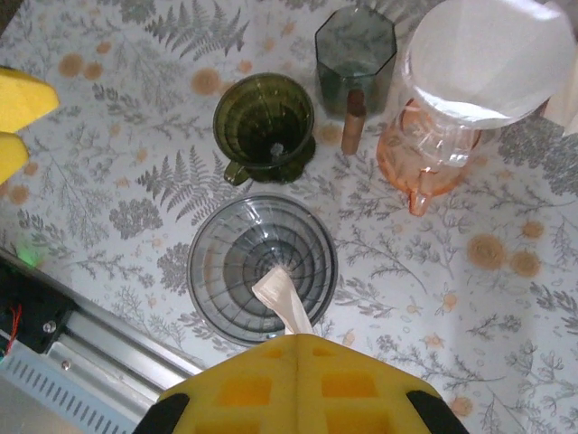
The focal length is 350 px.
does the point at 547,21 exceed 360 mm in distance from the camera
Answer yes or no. No
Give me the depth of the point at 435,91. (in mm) About 247 mm
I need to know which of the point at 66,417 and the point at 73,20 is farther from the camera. The point at 73,20
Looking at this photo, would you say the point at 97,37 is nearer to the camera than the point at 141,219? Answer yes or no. No
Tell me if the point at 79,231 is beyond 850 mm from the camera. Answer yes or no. No
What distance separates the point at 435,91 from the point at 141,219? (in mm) About 368 mm
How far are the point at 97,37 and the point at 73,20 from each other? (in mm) About 57 mm
